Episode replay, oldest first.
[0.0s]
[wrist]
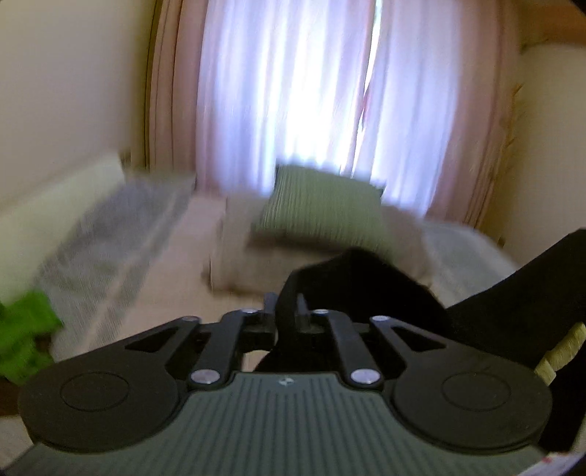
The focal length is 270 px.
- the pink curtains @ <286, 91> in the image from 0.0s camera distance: 5ft
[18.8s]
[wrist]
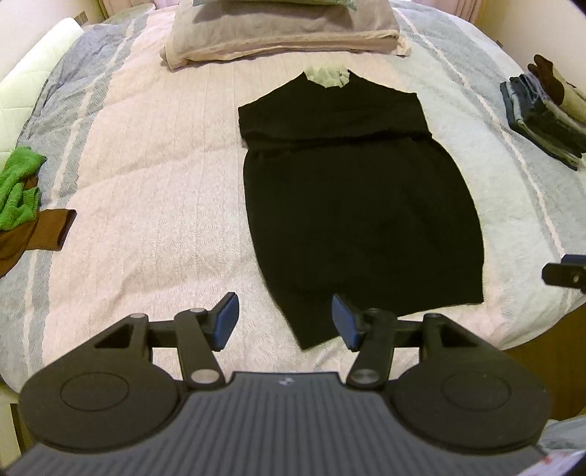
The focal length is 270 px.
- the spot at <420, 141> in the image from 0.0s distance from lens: 5ft
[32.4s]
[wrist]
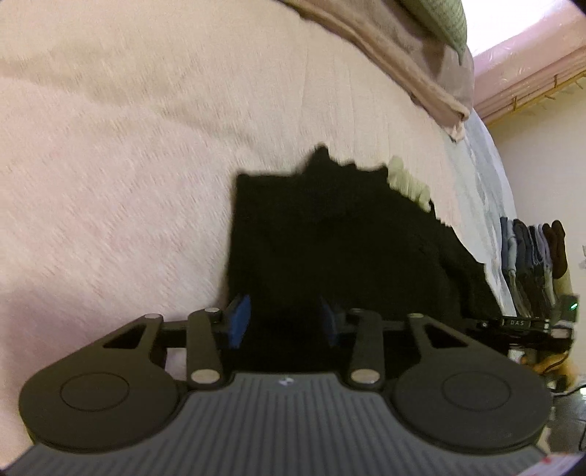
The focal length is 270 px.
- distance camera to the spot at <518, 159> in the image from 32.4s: 4ft
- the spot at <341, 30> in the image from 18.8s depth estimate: 2ft
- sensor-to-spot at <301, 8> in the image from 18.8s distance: 2ft
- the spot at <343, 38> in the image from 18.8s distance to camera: 2ft
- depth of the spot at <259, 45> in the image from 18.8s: 2ft
